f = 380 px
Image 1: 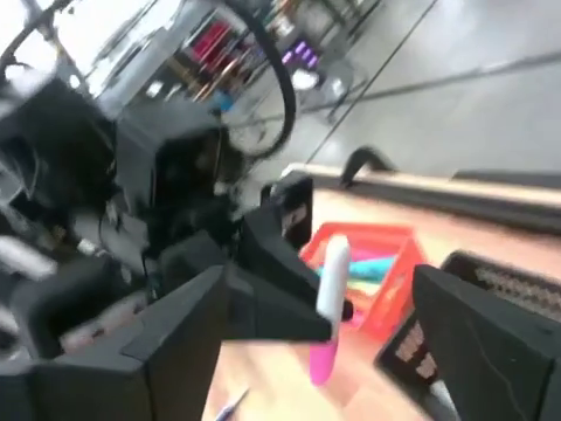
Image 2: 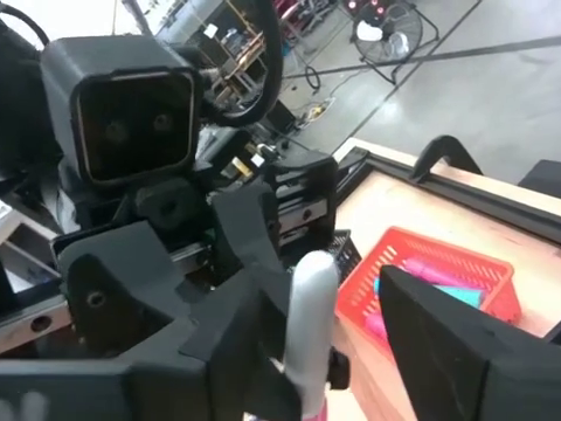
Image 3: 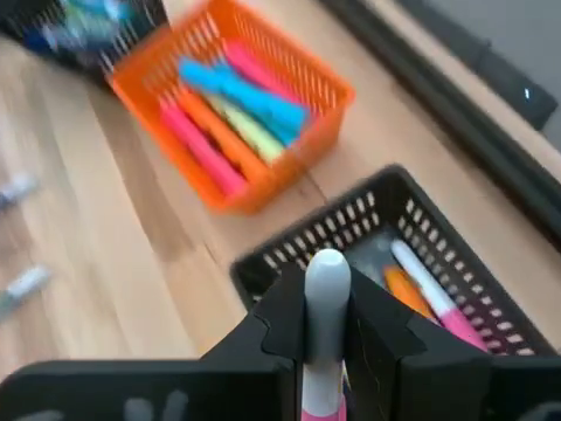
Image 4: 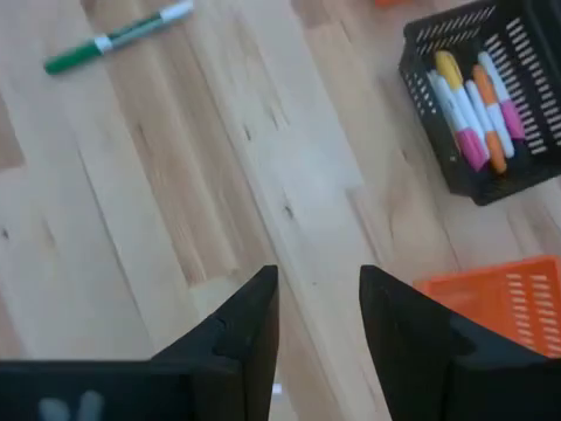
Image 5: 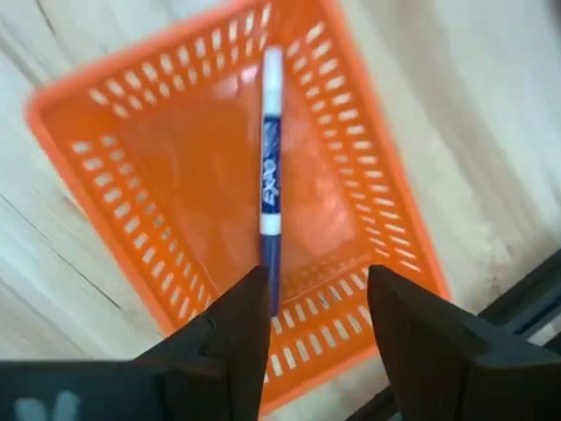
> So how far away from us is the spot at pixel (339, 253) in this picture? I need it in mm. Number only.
208
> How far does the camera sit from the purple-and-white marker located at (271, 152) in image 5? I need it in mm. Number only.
182
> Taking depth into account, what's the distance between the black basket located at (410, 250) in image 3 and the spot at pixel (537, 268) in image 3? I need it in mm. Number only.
73
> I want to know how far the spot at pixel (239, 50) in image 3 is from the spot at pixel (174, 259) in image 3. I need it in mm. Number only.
172
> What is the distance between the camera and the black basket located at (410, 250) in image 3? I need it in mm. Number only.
231
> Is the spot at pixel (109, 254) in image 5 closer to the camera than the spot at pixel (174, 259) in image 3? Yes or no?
Yes.
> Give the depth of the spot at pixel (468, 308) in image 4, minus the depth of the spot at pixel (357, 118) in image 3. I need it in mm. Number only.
47
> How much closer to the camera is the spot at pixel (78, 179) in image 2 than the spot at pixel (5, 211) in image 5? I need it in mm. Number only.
32
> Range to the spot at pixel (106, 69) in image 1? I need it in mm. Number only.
4534
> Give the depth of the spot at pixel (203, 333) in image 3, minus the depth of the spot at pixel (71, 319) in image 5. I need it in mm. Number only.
61
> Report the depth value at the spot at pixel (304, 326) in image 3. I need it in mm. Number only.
76
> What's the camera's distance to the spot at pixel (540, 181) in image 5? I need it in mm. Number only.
223
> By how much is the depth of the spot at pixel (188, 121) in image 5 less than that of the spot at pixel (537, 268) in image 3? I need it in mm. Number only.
39
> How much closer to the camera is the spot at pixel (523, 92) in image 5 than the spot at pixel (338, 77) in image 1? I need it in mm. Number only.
3110
